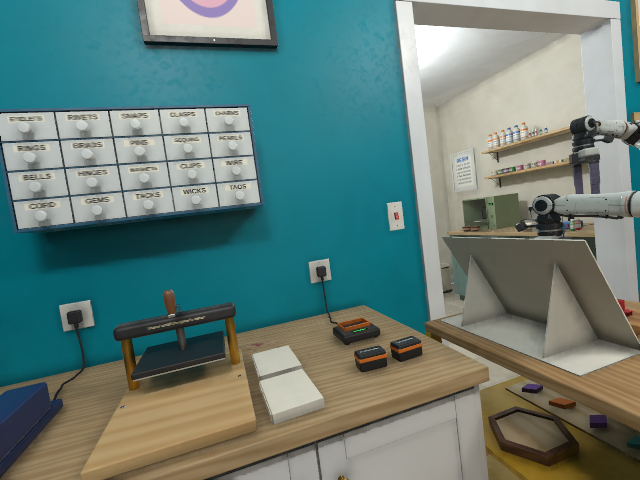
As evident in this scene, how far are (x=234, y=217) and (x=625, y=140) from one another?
1590 mm

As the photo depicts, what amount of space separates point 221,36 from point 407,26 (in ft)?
2.48

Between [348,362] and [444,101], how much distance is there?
4607mm

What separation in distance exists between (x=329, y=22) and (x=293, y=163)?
569 mm

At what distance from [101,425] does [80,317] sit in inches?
17.60

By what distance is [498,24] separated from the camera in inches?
63.84

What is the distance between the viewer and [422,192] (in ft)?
4.55

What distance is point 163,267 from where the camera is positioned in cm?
110.2

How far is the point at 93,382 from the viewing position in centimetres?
91.7

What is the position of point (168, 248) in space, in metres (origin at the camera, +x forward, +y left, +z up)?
(1.105, 0.514, -0.029)

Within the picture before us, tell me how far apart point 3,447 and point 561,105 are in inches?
164.12

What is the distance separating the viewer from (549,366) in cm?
69.0

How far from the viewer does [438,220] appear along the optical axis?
4755 millimetres

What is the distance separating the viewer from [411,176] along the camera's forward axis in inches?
54.58

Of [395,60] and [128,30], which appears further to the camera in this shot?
[395,60]

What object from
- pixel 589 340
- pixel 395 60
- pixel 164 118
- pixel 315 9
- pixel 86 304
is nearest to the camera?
pixel 589 340

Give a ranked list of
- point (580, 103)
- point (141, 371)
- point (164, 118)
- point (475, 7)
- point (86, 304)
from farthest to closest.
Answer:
1. point (580, 103)
2. point (475, 7)
3. point (86, 304)
4. point (164, 118)
5. point (141, 371)

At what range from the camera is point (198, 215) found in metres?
1.13

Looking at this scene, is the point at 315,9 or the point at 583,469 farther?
the point at 315,9

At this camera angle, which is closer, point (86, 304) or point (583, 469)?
point (583, 469)

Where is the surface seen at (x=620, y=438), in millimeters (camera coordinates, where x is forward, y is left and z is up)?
(819, -755, -499)

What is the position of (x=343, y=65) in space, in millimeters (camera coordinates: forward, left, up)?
(1280, -92, 686)

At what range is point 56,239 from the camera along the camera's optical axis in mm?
1008
